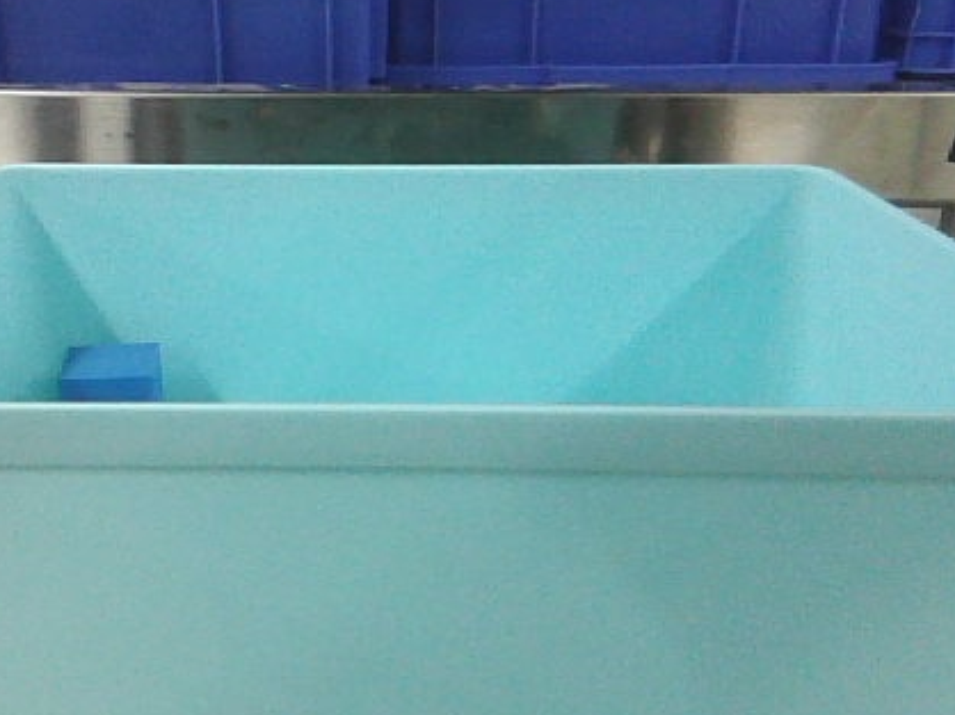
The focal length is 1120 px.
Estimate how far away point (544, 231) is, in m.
0.438
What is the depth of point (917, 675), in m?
0.245
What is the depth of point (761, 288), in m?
0.447
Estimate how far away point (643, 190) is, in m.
0.434
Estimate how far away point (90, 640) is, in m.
0.249
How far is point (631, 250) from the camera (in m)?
0.439
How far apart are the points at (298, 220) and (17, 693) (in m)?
0.243
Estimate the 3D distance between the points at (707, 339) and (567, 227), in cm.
7.4
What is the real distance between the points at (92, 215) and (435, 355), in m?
0.147
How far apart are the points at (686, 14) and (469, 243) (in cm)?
42.7
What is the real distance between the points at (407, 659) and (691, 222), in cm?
26.0
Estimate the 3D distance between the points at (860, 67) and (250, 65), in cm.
41.5
